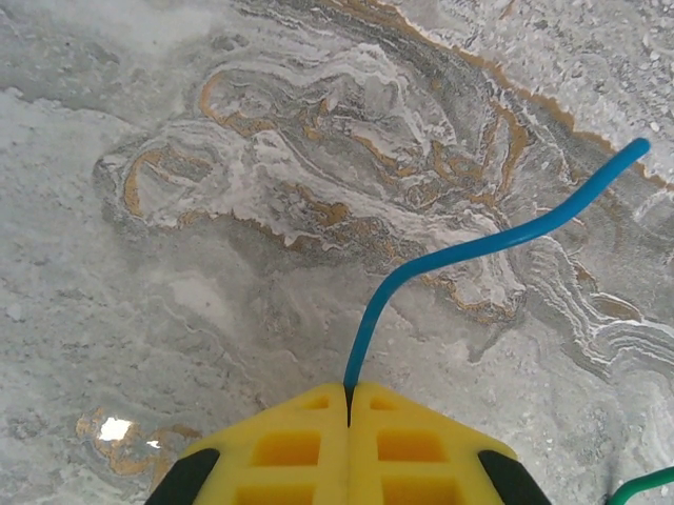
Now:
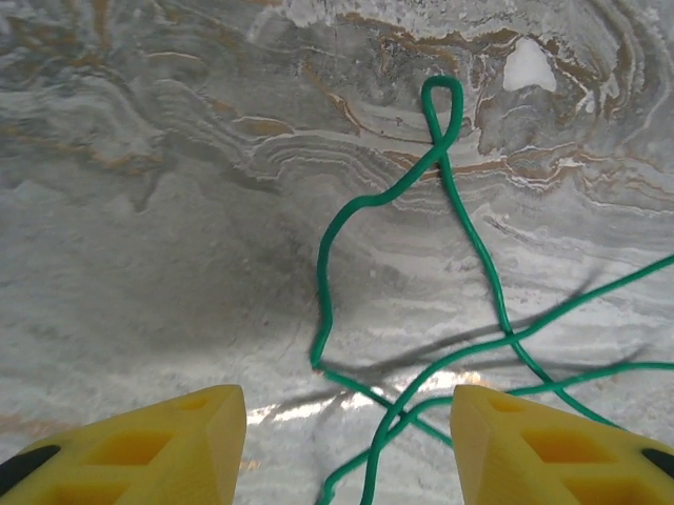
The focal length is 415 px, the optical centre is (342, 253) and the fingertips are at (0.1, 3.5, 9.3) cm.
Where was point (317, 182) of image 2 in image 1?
[645, 378]
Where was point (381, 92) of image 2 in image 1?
out of view
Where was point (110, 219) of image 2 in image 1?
[442, 361]
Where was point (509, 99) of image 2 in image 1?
out of view
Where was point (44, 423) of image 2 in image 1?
out of view
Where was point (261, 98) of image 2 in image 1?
[624, 278]
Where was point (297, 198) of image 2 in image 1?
[621, 390]
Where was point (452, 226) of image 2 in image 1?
out of view
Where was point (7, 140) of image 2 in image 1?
[385, 257]
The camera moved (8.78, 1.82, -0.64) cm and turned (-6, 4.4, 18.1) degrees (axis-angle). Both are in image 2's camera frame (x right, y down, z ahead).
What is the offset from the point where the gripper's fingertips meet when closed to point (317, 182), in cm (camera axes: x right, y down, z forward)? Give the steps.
In image 1: (645, 378)
Lens distortion: small
Corrected for the turn = (645, 378) rotated by (6, -4.4, -18.1) degrees = (611, 239)
Parallax in x = 611 - 317 = 294 px
Pixels from centre = 611 - 342 = 269 px
Depth = (focal length * move right - pixels from centre * move ahead) / parallax = (415 * 8.78 - 269 * (-0.64)) / 294 = (3643.7 - (-172.16)) / 294 = 3815.86 / 294 = 13.0 cm
Right of the camera = (x - centre x) * depth / focal length = (317 - 342) * 13.0 / 415 = -0.8 cm
Down from the camera = (y - centre y) * depth / focal length = (182 - 253) * 13.0 / 415 = -2.2 cm
From the fingertips = (right, down, depth) - fingertips = (-0.8, -2.2, 13.0) - (0.1, 3.5, 9.3) = (-0.9, -5.7, 3.7) cm
Would the fingertips close on that exact spot? no
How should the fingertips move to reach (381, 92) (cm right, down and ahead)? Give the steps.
In image 1: out of view, so can't triangulate
Depth by eye ≈ 13.0 cm
Right of the camera = (x - centre x) * depth / focal length = (381 - 342) * 13.0 / 415 = 1.2 cm
Down from the camera = (y - centre y) * depth / focal length = (92 - 253) * 13.0 / 415 = -5.0 cm
From the fingertips = (right, down, depth) - fingertips = (1.2, -5.0, 13.0) - (0.1, 3.5, 9.3) = (1.1, -8.5, 3.7) cm
Would the fingertips close on that exact spot? no
